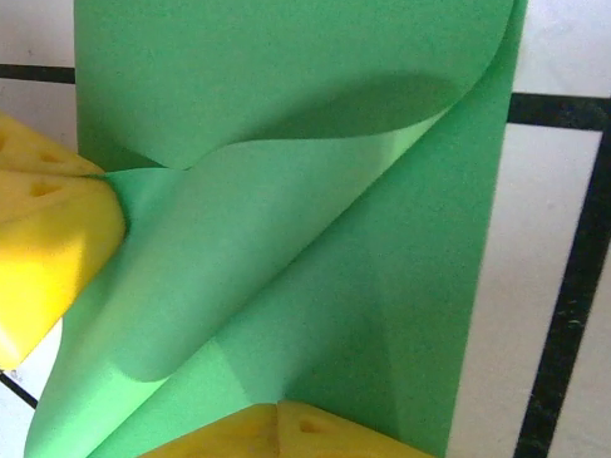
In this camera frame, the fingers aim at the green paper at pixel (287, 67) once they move up.
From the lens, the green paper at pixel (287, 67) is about 8.5 centimetres away.
